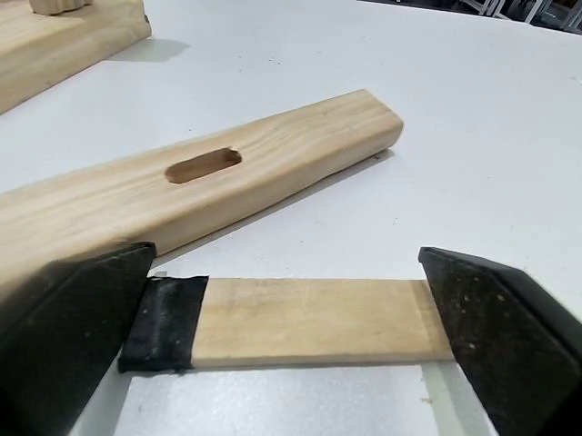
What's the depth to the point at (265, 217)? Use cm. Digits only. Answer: 12.5
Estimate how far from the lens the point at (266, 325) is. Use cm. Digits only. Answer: 9.0
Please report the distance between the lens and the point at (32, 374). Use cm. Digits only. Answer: 5.1
